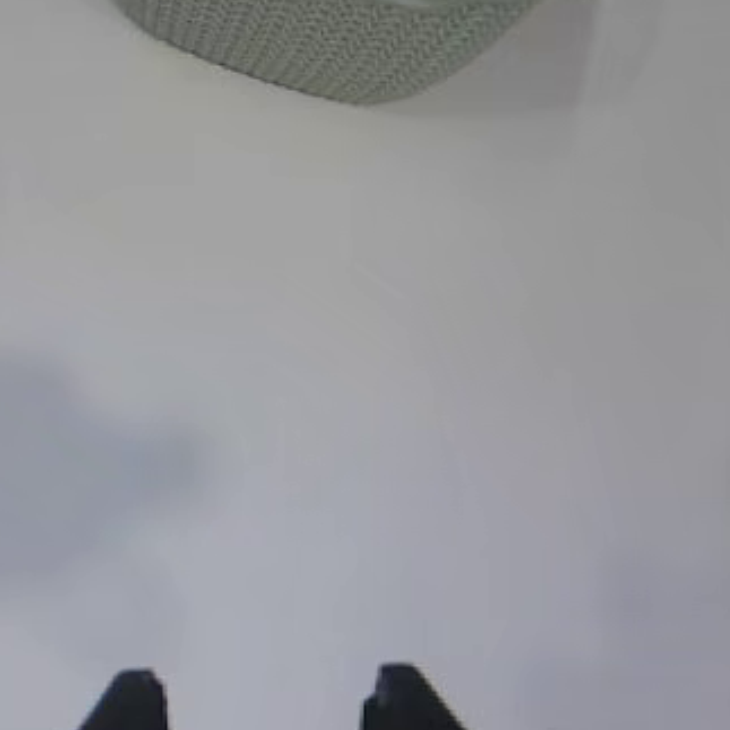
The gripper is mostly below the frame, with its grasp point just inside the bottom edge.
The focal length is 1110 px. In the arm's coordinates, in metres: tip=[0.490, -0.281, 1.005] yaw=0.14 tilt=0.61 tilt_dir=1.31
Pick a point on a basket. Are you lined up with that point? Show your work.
Basket: pixel (349, 35)
Going straight down, the gripper lands at: (57, 647)
Offset right in the image ~ 0.083 m
Offset up in the image ~ 0.186 m
Image right, in the arm's axes = (cos(yaw), sin(yaw)) = (cos(0.14), sin(0.14)) = (0.990, 0.140)
Image up, in the arm's axes = (-sin(yaw), cos(yaw)) = (-0.140, 0.990)
Move = offset right * image right + offset up * image up = 0.083 * (0.990, 0.140) + 0.186 * (-0.140, 0.990) = (0.056, 0.196) m
Goal = tip + move = (0.490, -0.281) + (0.056, 0.196) = (0.546, -0.085) m
Distance to move = sqrt(0.056**2 + 0.196**2) = 0.204 m
Lined up (within 0.02 m)? 0.204 >= 0.02, so no
